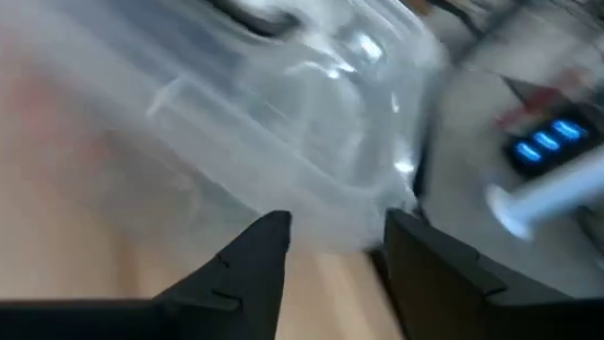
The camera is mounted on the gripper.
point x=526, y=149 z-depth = 2.4 metres
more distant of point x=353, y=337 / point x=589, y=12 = Point x=589, y=12
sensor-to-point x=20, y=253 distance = 0.2 metres
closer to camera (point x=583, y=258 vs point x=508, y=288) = Point x=508, y=288
